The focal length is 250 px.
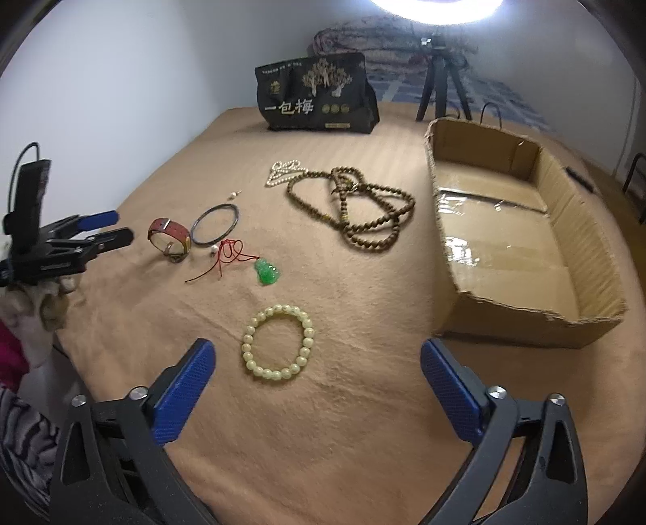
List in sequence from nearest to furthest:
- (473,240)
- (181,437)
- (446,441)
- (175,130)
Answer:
1. (446,441)
2. (181,437)
3. (473,240)
4. (175,130)

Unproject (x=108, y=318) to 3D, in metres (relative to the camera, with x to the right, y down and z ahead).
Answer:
(-0.274, 0.065, 0.234)

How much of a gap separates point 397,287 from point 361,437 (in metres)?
0.118

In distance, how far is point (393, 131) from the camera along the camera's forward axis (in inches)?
14.83

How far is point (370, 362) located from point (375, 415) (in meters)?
0.038

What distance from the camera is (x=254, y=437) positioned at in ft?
0.462

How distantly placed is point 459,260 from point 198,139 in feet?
2.196

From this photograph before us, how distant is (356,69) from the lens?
305 millimetres

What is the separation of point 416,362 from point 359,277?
8.4cm

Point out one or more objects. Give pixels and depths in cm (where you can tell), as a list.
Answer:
- box [582, 225]
- pale bracelet [278, 341]
- jade pendant [266, 272]: 22.6 cm
- brown beads [355, 201]: 26.6 cm

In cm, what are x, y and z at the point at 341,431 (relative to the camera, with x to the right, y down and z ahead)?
(1.5, 10.6, 13.6)

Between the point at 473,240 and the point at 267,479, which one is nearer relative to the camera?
the point at 267,479

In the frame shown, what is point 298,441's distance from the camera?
5.36 inches

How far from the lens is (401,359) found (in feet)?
0.519

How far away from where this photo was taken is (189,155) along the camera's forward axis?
0.485 metres

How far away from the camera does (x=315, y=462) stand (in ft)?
0.411

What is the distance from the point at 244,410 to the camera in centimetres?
15.4

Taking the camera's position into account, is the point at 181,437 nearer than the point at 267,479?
No
